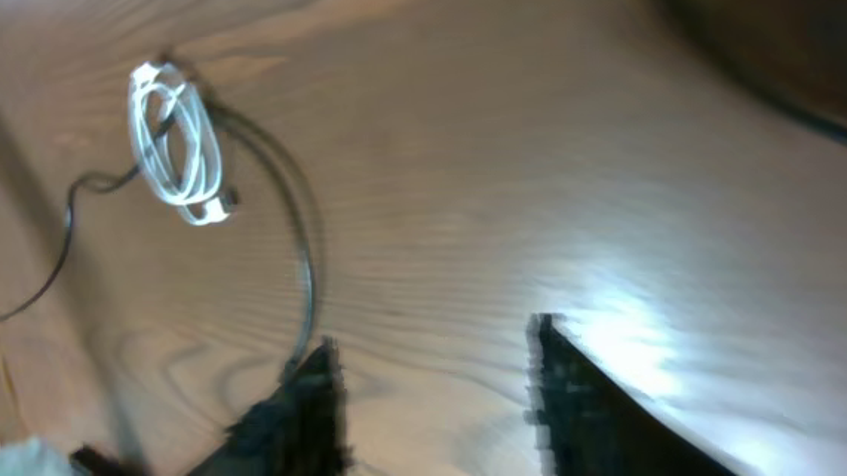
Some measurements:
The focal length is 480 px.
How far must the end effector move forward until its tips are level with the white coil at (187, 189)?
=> 23.5 cm or so.
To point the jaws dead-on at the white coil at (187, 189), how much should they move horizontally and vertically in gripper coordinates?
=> It's 16.5 cm to the left and 5.6 cm down.
